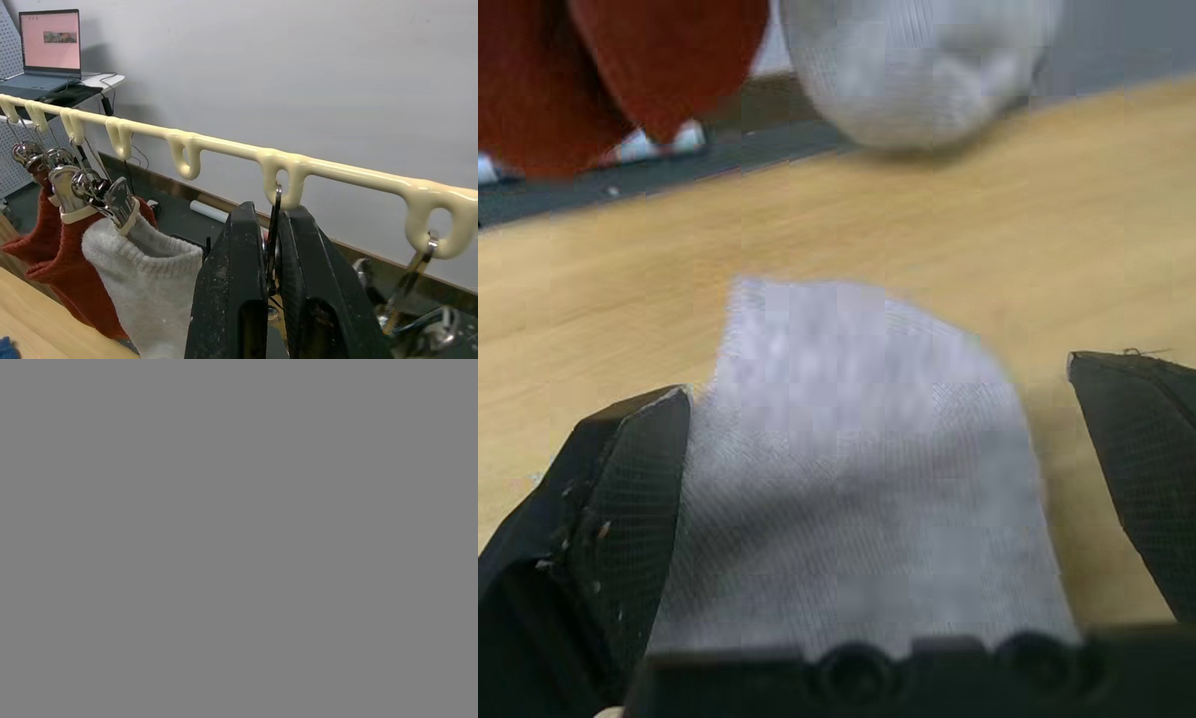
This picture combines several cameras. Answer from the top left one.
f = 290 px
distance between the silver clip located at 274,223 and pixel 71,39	119 cm
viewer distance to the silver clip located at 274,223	9 cm
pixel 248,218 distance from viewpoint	8 cm
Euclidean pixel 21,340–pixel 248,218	38 cm
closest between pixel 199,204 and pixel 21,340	pixel 21,340
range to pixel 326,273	7 cm
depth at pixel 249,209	9 cm
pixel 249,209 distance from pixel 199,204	118 cm
